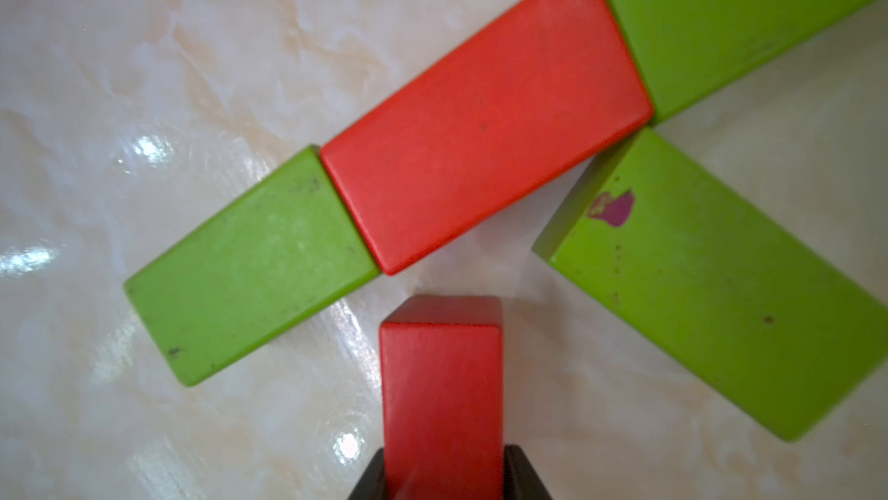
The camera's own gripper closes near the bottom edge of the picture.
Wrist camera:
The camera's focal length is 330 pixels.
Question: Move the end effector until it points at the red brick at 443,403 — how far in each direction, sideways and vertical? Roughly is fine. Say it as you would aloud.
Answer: Left zero centimetres, then up three centimetres

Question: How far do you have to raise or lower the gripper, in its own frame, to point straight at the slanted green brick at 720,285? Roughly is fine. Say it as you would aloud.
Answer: Up six centimetres

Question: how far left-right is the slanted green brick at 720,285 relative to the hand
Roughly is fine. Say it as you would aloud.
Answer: Right five centimetres

